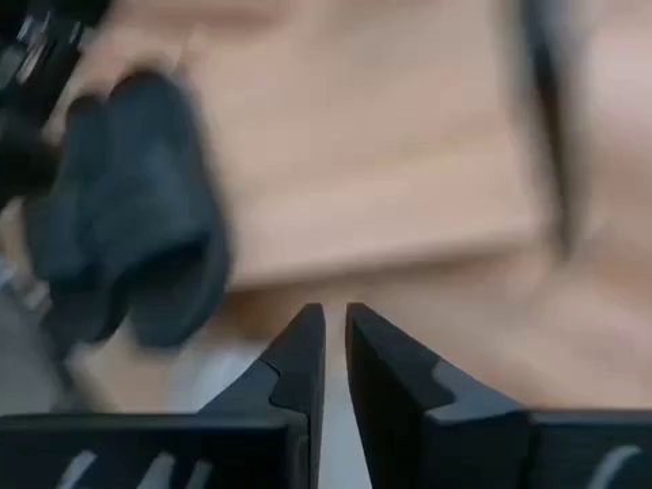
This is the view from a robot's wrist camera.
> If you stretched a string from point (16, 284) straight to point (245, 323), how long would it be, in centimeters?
39.3 cm
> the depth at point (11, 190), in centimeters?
46.3 cm
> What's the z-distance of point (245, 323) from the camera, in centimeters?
33.9 cm
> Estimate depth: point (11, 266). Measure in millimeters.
556 mm
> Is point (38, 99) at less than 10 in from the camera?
no
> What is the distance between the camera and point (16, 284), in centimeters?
54.0 cm
